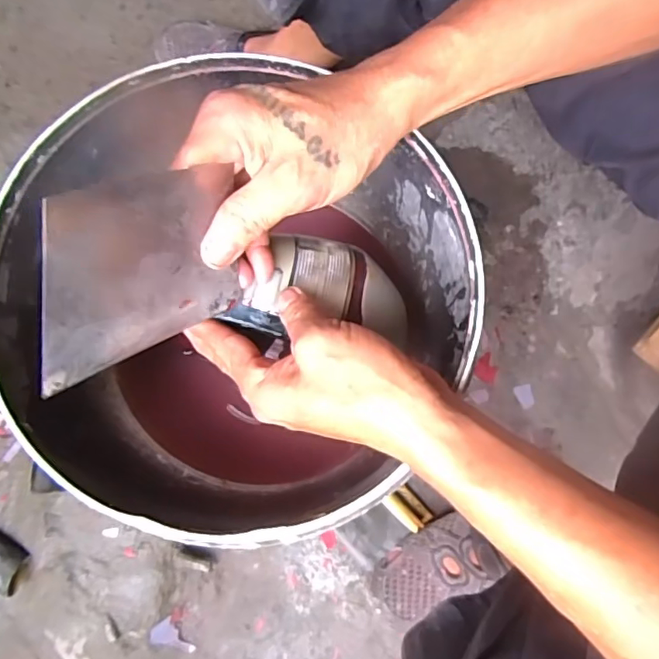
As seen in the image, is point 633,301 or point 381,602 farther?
point 633,301

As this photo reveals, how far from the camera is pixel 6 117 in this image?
0.768 meters

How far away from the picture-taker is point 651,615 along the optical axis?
0.707ft

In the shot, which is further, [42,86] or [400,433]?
[42,86]

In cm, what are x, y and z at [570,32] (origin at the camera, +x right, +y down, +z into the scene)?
(12.2, -15.1, 27.0)

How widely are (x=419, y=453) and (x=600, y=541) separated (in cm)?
8.4

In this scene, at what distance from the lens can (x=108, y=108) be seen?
13.89 inches

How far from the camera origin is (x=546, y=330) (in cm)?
68.1

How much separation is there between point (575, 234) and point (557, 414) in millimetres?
240

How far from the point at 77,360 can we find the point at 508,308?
1.871 feet

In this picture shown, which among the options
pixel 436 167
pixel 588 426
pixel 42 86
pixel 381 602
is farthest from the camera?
pixel 42 86

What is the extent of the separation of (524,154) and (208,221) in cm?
59.7

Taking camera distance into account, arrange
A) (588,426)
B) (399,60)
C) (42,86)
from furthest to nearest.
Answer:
(42,86) > (588,426) > (399,60)

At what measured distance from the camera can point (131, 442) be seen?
430 millimetres

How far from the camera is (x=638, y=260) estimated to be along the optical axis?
0.701 meters

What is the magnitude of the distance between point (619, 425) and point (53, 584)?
0.707 m

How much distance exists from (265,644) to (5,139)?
755 millimetres

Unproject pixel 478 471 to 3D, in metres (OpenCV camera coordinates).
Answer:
(0.069, 0.066, 0.247)

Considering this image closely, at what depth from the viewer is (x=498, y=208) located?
71.8cm

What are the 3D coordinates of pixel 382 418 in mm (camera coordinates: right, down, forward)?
(26, 43, 257)

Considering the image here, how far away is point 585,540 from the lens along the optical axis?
0.752 feet

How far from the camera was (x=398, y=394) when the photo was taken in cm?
25.5

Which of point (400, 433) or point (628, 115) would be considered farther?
point (628, 115)
